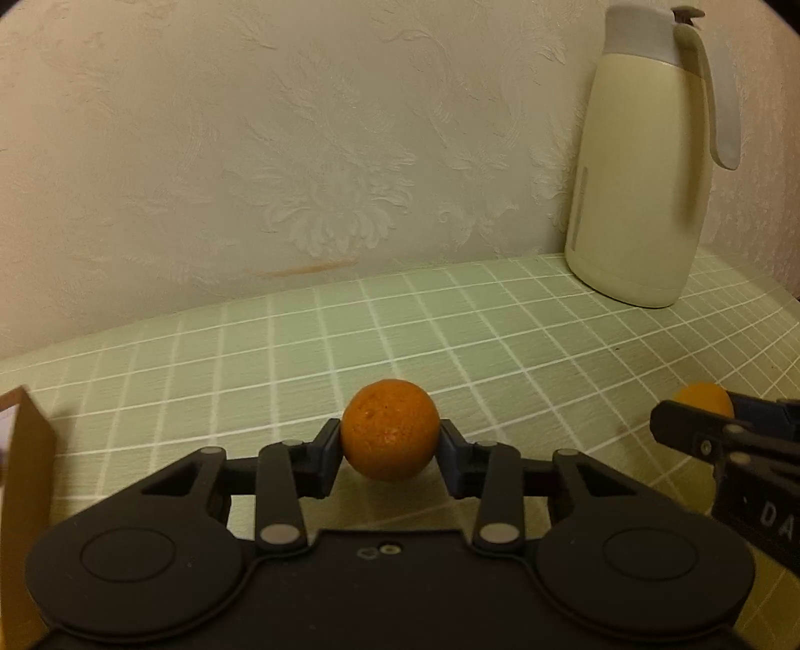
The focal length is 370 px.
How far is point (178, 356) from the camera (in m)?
0.237
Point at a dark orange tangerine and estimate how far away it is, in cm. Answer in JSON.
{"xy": [390, 434], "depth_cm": 12.9}
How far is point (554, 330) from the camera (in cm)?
25.5
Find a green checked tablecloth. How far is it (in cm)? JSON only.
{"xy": [299, 339], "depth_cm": 25.1}
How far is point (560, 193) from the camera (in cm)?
34.4
